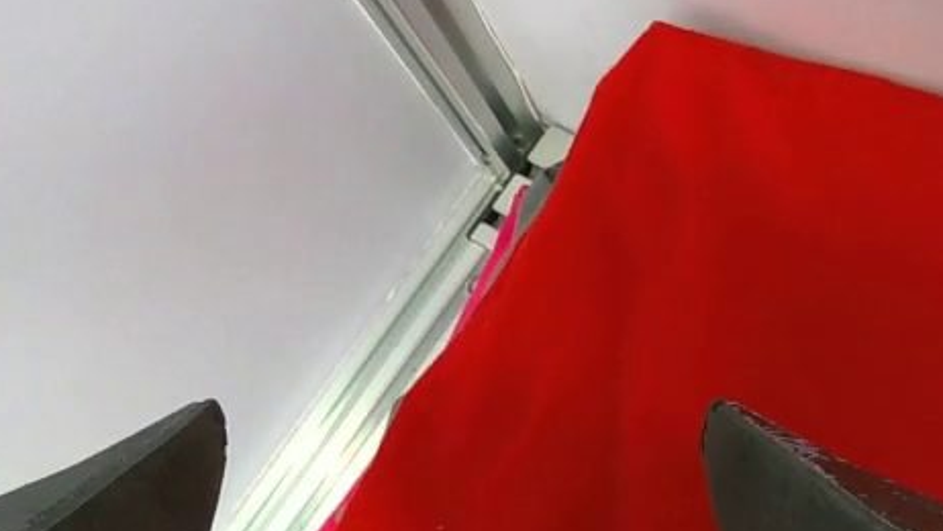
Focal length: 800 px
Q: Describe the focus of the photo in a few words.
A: Slightly soft and blurry.
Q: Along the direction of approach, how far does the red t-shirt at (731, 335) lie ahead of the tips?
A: 5.4 centimetres
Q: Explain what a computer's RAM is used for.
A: RAM temporarily holds the data and programs that the computer is actively using.
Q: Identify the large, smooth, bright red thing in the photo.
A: It looks like a piece of red fabric, possibly a garment.
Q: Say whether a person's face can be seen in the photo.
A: No, there is no face in view.
